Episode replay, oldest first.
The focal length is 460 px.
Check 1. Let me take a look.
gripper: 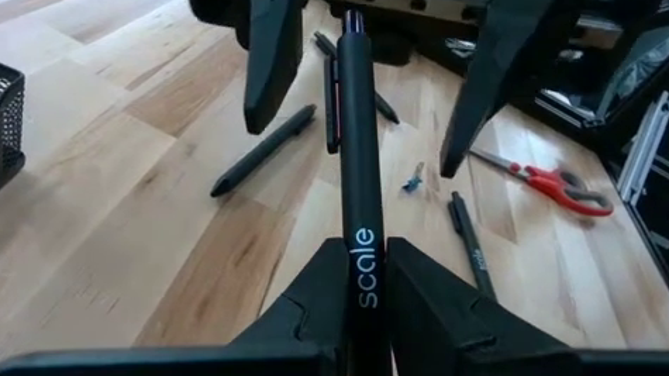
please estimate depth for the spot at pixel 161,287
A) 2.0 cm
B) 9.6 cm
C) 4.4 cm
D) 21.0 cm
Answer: D) 21.0 cm
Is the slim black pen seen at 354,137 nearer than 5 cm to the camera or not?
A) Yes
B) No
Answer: B) No
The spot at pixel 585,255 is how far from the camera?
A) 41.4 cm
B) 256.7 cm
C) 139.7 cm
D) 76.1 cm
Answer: A) 41.4 cm
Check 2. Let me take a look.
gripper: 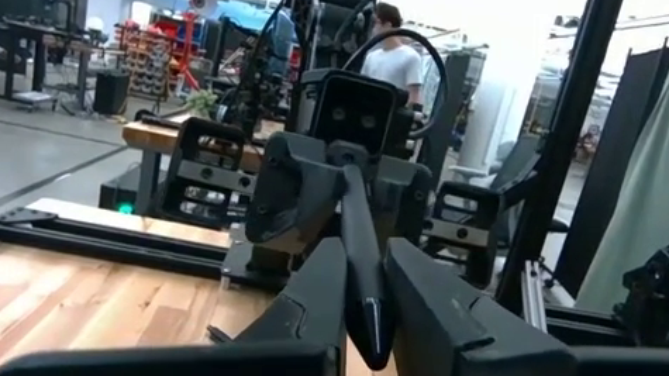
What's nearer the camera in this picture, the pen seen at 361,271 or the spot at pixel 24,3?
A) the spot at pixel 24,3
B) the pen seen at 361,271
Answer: B) the pen seen at 361,271
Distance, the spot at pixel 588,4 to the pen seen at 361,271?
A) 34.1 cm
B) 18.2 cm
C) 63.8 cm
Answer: C) 63.8 cm
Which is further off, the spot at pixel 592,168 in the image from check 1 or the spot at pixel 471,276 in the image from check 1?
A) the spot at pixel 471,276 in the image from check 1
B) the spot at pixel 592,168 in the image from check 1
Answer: B) the spot at pixel 592,168 in the image from check 1
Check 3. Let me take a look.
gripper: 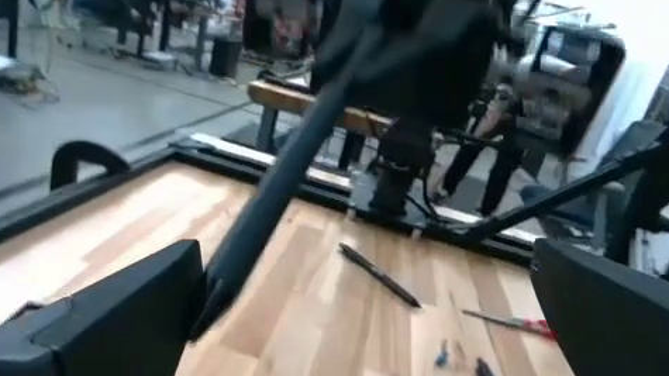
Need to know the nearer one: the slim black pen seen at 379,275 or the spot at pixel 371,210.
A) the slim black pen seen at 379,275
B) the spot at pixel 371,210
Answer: A) the slim black pen seen at 379,275
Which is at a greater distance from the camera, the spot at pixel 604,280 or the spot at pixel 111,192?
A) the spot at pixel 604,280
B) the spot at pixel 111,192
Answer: B) the spot at pixel 111,192
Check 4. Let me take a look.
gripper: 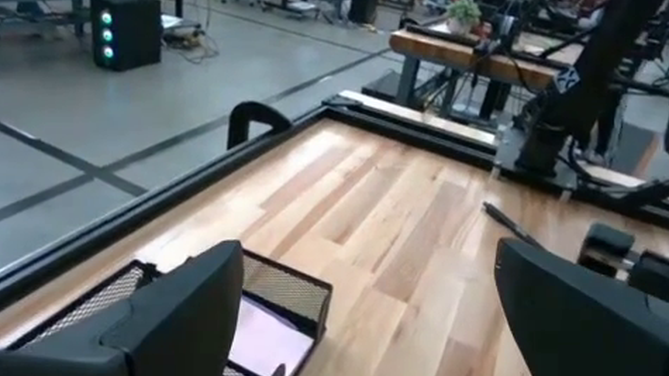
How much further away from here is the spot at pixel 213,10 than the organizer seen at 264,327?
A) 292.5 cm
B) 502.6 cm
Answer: B) 502.6 cm
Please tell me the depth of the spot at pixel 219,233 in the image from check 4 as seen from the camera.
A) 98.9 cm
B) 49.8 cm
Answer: B) 49.8 cm
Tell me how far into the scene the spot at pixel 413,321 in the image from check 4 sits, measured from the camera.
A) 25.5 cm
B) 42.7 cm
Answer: B) 42.7 cm
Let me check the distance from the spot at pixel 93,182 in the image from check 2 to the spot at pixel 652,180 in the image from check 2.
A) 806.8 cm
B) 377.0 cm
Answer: B) 377.0 cm
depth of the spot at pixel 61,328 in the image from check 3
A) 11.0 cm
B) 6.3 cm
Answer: B) 6.3 cm
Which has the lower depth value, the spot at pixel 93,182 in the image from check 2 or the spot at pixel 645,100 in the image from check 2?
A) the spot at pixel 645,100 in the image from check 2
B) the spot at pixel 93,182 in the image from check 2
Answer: A) the spot at pixel 645,100 in the image from check 2
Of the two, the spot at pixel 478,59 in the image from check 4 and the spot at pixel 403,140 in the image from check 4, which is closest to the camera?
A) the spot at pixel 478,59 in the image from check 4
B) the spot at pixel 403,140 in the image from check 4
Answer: B) the spot at pixel 403,140 in the image from check 4
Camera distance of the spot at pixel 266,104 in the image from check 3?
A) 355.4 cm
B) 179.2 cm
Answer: B) 179.2 cm
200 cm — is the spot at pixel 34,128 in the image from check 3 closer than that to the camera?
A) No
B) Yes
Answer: A) No
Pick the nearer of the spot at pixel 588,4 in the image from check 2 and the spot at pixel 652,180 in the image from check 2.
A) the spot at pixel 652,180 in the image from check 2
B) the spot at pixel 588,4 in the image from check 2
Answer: B) the spot at pixel 588,4 in the image from check 2
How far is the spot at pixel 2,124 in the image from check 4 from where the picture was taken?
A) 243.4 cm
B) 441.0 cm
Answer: A) 243.4 cm
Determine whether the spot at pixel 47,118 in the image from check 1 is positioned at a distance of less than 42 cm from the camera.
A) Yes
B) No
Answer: A) Yes
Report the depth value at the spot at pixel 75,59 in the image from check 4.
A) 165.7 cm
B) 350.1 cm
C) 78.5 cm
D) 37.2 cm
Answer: B) 350.1 cm
